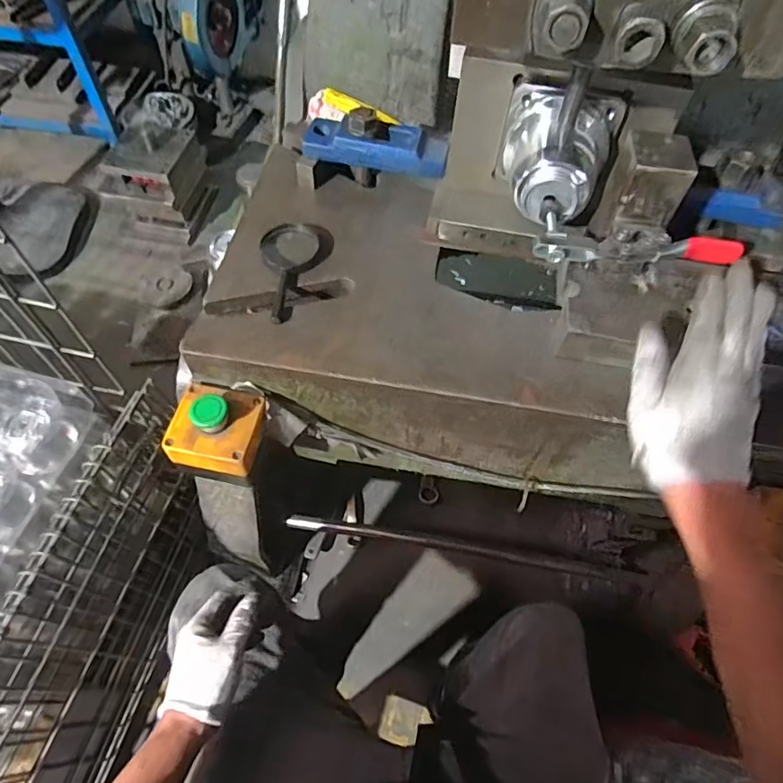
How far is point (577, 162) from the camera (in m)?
0.426
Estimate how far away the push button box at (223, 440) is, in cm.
48.8
